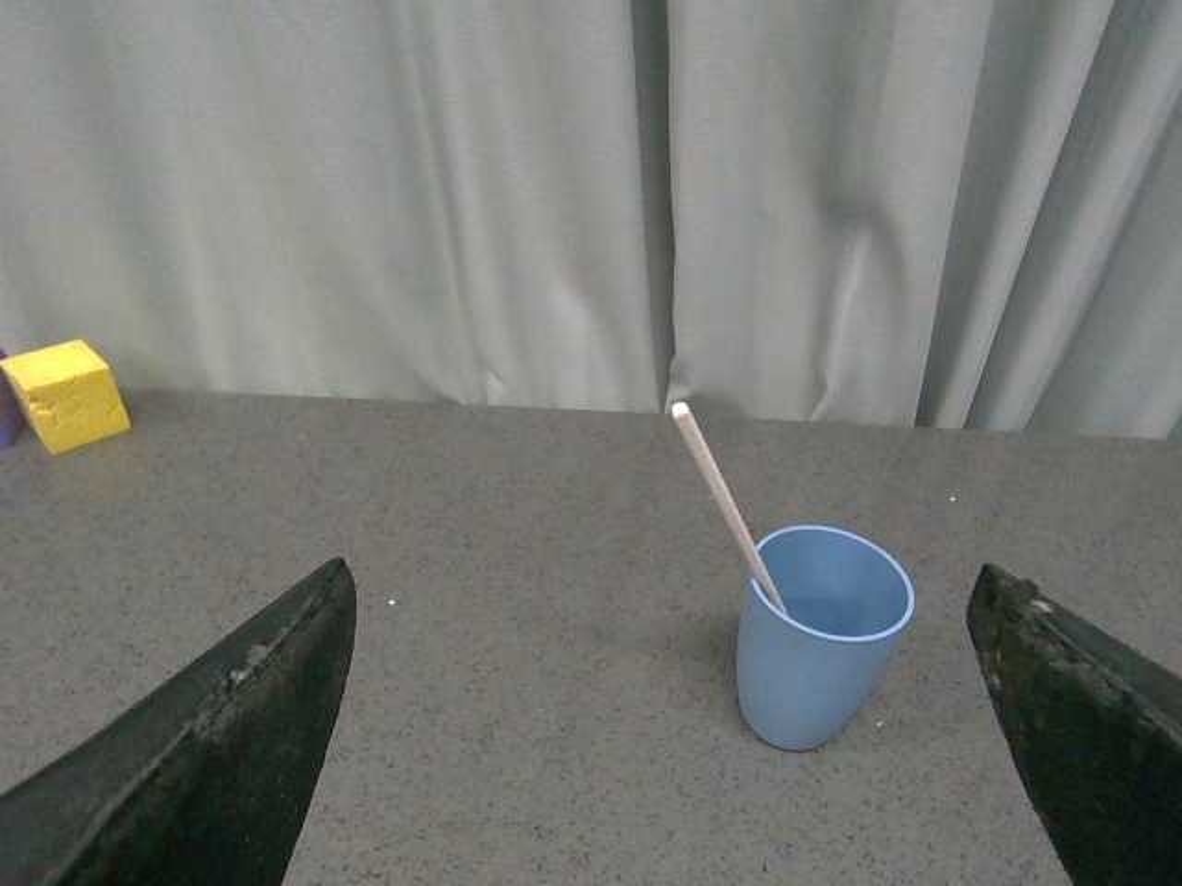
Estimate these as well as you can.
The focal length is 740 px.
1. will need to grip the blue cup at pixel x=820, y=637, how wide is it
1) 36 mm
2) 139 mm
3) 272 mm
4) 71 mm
4) 71 mm
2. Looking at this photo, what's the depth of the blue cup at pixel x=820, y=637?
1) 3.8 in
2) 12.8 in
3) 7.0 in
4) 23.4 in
2) 12.8 in
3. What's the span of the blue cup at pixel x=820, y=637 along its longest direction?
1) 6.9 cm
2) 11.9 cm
2) 11.9 cm
